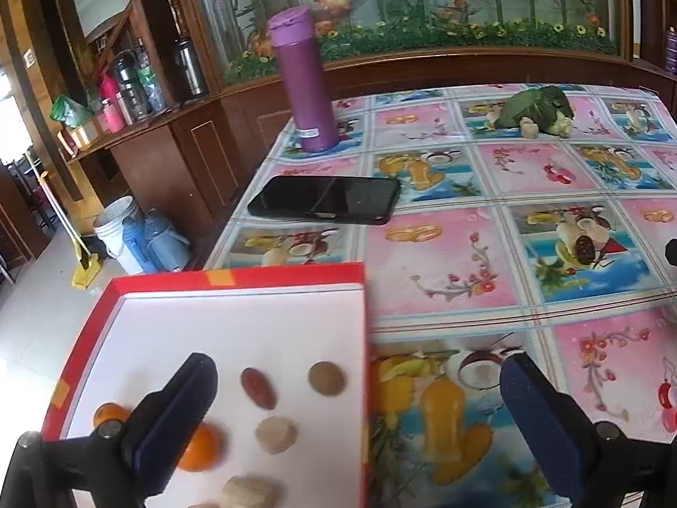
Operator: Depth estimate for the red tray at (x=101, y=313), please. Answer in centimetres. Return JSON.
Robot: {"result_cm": 26.5}
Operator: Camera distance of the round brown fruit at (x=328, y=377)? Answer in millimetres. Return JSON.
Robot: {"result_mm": 204}
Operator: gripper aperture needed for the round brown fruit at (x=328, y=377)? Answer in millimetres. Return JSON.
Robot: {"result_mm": 25}
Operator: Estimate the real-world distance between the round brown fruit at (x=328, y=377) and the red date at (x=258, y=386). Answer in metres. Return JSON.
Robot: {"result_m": 0.047}
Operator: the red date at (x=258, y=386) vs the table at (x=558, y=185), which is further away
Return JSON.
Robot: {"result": "table"}
